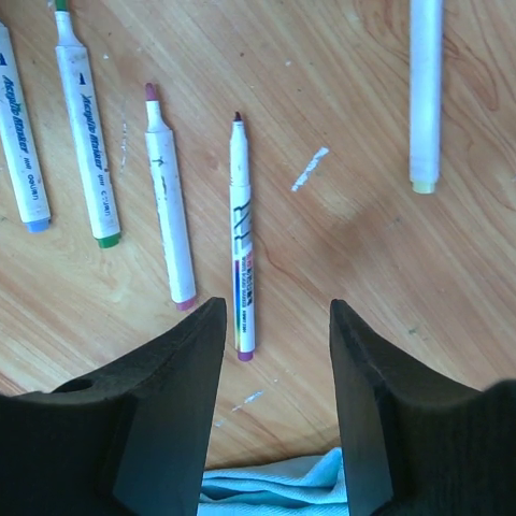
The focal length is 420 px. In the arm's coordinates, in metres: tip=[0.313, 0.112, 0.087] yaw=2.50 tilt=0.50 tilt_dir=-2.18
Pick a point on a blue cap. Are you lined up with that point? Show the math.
Blue cap: at (36, 226)
Going straight down, the gripper lands at: (284, 242)
Error right in the picture ≈ -0.125 m
Error up in the picture ≈ 0.010 m
Picture right, in the arm's axes = (cos(yaw), sin(yaw)) = (cos(2.50), sin(2.50)) = (-0.801, 0.598)
Picture up, in the arm's axes = (-sin(yaw), cos(yaw)) = (-0.598, -0.801)
Move = error right * picture right + error up * picture up = -0.125 * (-0.801, 0.598) + 0.010 * (-0.598, -0.801) = (0.094, -0.083) m
Goal = tip + move = (0.313, 0.112) + (0.094, -0.083) = (0.407, 0.029) m
Distance to move = sqrt(0.094^2 + (-0.083)^2) = 0.125 m
Lined up (within 0.02 m)? 0.125 >= 0.02, so no
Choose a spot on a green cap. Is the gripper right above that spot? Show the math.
Green cap: at (105, 242)
Going straight down, the gripper lands at: (284, 242)
Error right in the picture ≈ -0.090 m
Error up in the picture ≈ 0.003 m
Picture right, in the arm's axes = (cos(yaw), sin(yaw)) = (cos(2.50), sin(2.50)) = (-0.801, 0.598)
Picture up, in the arm's axes = (-sin(yaw), cos(yaw)) = (-0.598, -0.801)
Move = error right * picture right + error up * picture up = -0.090 * (-0.801, 0.598) + 0.003 * (-0.598, -0.801) = (0.070, -0.056) m
Goal = tip + move = (0.313, 0.112) + (0.070, -0.056) = (0.383, 0.056) m
Distance to move = sqrt(0.070^2 + (-0.056)^2) = 0.090 m
Lined up (within 0.02 m)? 0.090 >= 0.02, so no
